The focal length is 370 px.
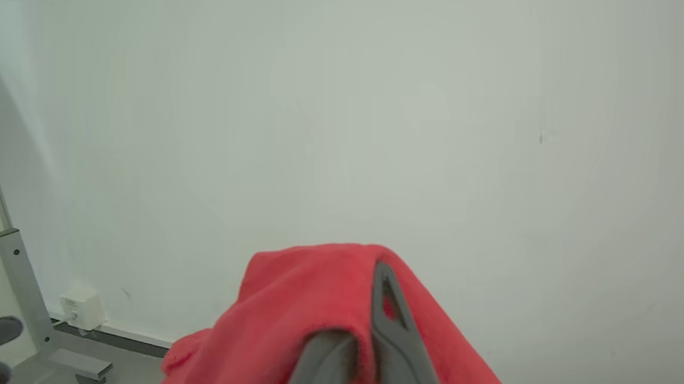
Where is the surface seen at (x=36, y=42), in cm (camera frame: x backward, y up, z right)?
(-80.0, 30.0, -61.5)

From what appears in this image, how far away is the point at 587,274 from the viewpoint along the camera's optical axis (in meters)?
0.52

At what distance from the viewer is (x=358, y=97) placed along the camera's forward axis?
595mm

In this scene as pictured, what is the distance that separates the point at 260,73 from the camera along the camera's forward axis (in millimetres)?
645

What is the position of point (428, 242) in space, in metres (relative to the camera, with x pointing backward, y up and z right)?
(-0.603, -0.086, 0.147)

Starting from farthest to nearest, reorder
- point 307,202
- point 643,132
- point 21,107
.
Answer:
point 21,107 → point 307,202 → point 643,132

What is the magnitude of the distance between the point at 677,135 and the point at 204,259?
33.08 inches

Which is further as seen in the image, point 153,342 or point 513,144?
point 153,342

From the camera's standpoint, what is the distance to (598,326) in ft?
1.74

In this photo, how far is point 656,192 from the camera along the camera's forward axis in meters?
0.47

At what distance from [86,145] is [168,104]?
0.25 meters

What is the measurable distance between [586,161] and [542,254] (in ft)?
0.50

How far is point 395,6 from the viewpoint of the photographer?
54.8cm

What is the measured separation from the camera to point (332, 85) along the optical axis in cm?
60.6

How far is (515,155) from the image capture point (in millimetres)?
528

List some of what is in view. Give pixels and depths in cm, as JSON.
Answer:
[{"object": "white wall box", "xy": [80, 309], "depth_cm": 90.6}, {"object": "metal frame post", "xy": [21, 280], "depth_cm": 77.6}]

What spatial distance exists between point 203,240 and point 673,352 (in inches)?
34.69

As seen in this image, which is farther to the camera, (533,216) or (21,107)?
(21,107)
